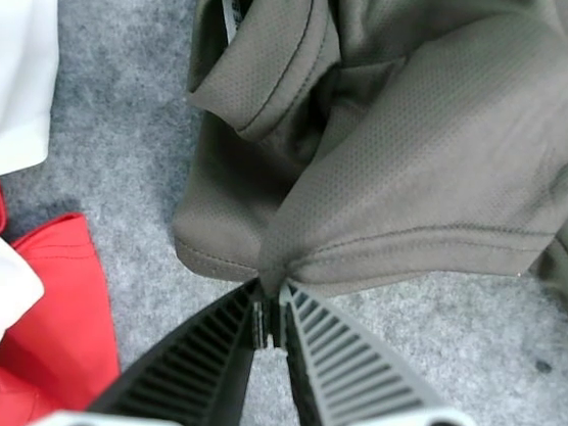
[request] how far away is point (x=321, y=205) from the camera in this shot
Answer in inches.
[reply] Around 5.0 in.
[request] What's the camera's distance to point (x=494, y=335) in inches?
[reply] Around 7.9 in.
[request] Point (x=291, y=94) is how far from the camera in inches?
[reply] Around 6.7 in.
[request] What's the as-the-crow-flies distance from point (x=276, y=148) to point (x=494, y=335) in inches?
[reply] Around 4.9 in.
[request] what is distance between point (x=321, y=205) and point (x=157, y=319)
Answer in inches.
[reply] Around 4.4 in.
[request] Determine the distance from point (x=417, y=356) to point (x=205, y=374). Answer in inches.
[reply] Around 5.4 in.
